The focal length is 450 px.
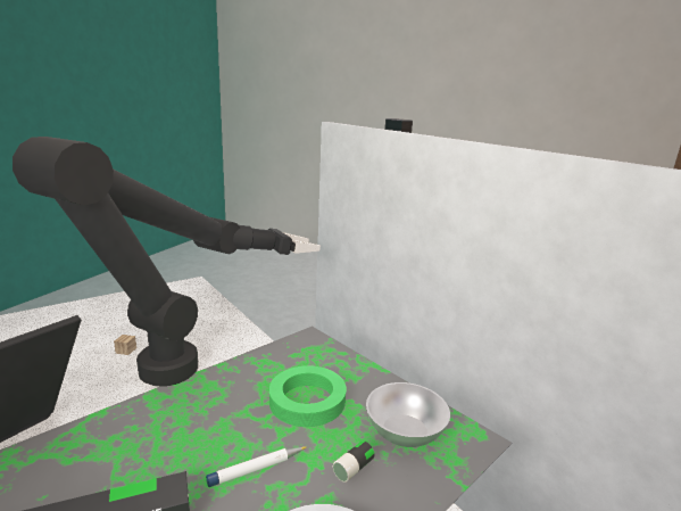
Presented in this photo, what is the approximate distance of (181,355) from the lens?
0.719 meters

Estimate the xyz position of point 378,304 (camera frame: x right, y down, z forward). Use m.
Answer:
(0.096, 0.124, 1.139)

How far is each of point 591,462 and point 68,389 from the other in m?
0.848

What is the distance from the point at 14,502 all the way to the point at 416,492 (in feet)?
1.476

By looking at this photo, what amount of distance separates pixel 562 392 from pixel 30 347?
77.8 centimetres

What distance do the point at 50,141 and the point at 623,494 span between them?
95.0 cm

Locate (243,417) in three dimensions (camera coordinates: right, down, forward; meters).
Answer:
(-0.138, 0.230, 0.641)

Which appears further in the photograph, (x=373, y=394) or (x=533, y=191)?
(x=533, y=191)

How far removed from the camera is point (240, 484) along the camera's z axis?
531 millimetres

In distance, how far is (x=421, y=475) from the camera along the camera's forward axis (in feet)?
1.818

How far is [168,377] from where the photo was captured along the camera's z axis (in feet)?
2.271

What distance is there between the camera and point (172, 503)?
0.459m

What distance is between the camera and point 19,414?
0.565 m

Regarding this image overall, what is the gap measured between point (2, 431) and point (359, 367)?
19.69 inches

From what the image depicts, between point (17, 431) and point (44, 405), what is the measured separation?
4.8 centimetres

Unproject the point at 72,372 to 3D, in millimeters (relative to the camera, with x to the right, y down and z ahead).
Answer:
(-429, 187, 725)

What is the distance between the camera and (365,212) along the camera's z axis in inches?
44.08

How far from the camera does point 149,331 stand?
690mm

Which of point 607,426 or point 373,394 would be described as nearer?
point 373,394

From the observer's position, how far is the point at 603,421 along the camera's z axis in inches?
28.23
